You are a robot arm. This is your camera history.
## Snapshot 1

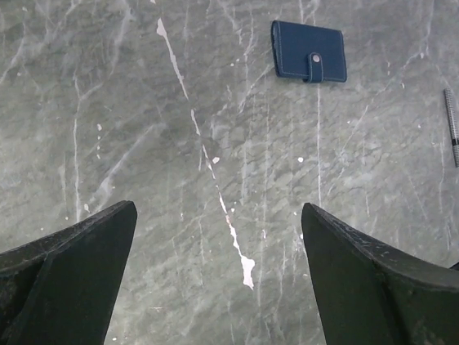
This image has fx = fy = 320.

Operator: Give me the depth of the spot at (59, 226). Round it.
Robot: 31 cm
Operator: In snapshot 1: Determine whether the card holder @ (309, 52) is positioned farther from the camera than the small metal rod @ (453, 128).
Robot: no
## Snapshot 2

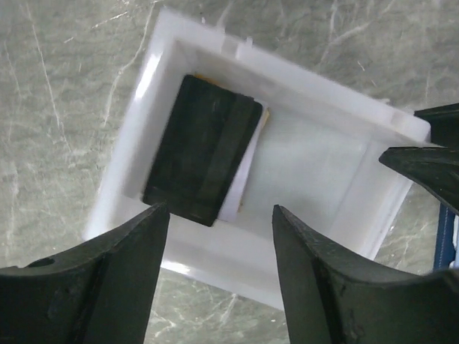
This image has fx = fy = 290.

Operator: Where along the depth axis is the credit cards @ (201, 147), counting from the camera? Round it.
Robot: 20 cm
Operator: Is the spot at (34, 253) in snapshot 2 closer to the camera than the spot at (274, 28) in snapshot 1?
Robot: yes
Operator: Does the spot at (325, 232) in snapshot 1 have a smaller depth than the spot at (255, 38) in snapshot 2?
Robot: yes
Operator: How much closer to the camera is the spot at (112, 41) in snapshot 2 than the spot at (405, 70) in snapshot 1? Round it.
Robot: 29 cm
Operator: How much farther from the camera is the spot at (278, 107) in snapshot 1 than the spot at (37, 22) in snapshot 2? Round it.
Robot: 20 cm
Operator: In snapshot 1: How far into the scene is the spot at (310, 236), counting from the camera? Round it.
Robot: 14 cm
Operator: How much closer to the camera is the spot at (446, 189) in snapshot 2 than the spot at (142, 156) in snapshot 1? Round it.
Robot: 18 cm
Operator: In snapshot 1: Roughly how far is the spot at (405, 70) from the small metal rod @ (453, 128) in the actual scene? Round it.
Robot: 12 cm
